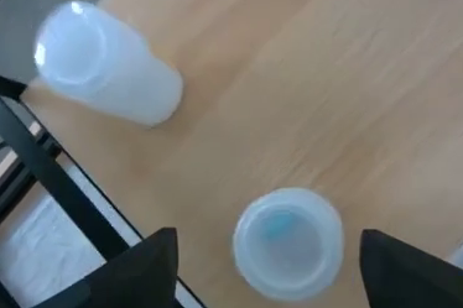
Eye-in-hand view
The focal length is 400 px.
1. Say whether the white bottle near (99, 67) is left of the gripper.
Yes.
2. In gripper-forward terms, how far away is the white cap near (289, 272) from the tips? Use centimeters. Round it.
1
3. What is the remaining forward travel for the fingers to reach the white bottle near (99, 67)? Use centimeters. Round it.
4
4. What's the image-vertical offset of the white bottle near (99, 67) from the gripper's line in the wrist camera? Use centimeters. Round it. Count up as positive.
4
